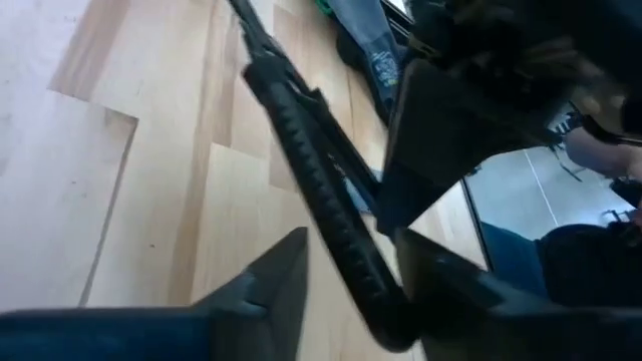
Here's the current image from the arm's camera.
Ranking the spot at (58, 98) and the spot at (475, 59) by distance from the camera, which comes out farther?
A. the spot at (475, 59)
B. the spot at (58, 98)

B

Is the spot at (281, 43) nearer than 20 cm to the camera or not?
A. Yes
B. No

B

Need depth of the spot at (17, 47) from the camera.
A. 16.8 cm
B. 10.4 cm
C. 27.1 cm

A

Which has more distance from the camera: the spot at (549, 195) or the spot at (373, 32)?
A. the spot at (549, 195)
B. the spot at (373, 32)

A

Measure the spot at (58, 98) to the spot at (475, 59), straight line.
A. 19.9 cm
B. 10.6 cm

A

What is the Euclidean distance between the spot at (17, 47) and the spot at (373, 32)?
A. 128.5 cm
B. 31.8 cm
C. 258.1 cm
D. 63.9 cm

B

